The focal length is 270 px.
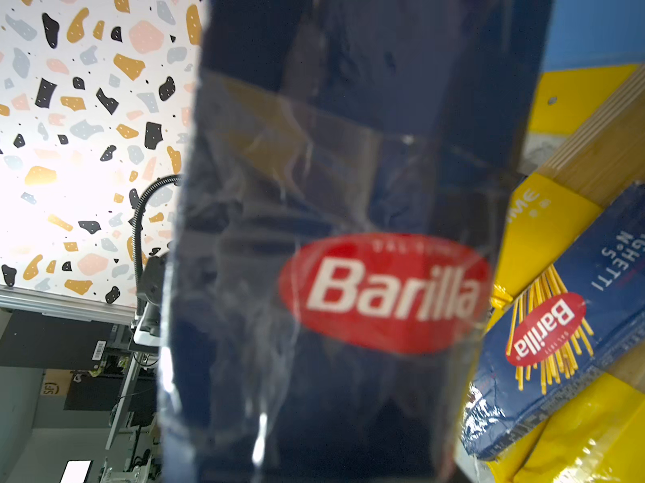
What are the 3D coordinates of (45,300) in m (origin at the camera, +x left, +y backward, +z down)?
(0.659, -0.622, 0.130)

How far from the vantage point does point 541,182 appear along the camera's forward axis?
29.9 cm

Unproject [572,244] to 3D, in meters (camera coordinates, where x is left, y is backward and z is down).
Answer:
(-0.228, -0.257, 0.002)

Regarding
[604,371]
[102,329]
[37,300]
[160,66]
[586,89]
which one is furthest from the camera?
[102,329]

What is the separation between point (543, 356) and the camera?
25.5 centimetres

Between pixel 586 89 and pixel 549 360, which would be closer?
pixel 549 360

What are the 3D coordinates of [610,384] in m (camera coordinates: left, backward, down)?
(-0.237, -0.233, 0.110)

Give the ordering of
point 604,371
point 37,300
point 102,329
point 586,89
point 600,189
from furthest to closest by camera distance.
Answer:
point 102,329, point 37,300, point 586,89, point 600,189, point 604,371

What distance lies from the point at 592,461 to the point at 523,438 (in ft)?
0.187

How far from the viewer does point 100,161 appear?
0.582m

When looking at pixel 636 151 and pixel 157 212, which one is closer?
pixel 636 151

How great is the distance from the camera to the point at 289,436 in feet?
0.152

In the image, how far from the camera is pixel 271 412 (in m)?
0.046

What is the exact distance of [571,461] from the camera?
23.7 centimetres

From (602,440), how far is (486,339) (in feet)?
0.326

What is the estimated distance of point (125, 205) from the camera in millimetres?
628

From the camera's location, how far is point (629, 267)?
22.3 centimetres

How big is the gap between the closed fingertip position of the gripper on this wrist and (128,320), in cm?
79.2

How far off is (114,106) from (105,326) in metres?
0.610

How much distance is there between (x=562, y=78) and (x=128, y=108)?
0.750 meters

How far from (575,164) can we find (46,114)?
86.3 centimetres

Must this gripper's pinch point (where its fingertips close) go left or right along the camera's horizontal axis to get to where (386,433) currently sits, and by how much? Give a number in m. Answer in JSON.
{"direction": "right", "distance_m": 0.016}

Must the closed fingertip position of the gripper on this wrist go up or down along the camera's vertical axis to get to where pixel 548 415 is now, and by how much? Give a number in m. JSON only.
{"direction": "down", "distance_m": 0.096}

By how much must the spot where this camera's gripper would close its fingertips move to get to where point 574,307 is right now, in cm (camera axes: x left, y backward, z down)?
(-22.2, -14.9, 0.4)

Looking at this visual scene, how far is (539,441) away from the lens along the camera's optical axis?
0.265 meters

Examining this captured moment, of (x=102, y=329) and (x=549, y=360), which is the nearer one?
(x=549, y=360)

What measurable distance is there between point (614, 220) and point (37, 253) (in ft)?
3.180
